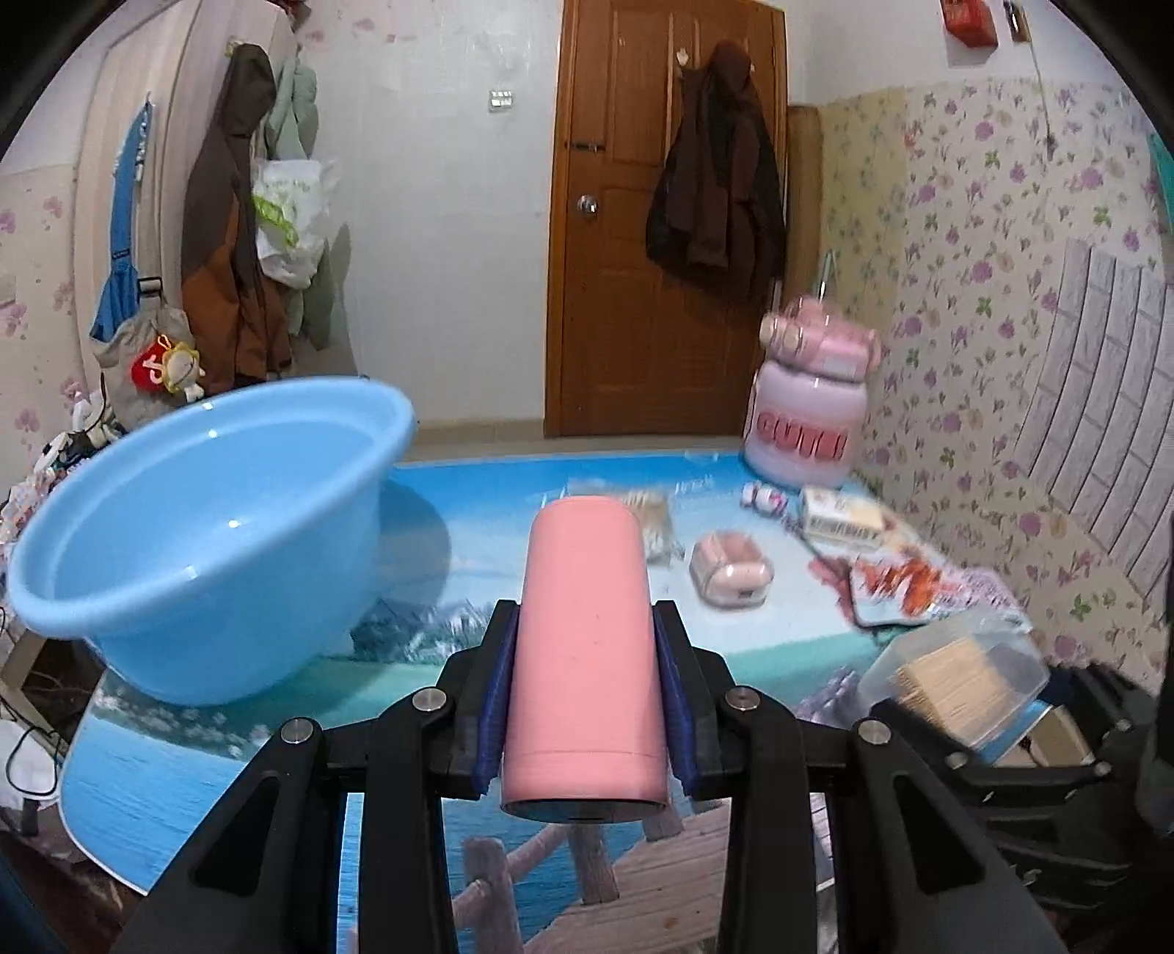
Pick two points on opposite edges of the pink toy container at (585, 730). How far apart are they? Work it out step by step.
Physical size ≈ 3.2 cm
Edges: (514, 659), (656, 659)
Apparent size = 656 - 514 = 142 px
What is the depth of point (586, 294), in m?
1.468
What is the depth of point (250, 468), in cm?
25.0
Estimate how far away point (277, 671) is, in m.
0.132
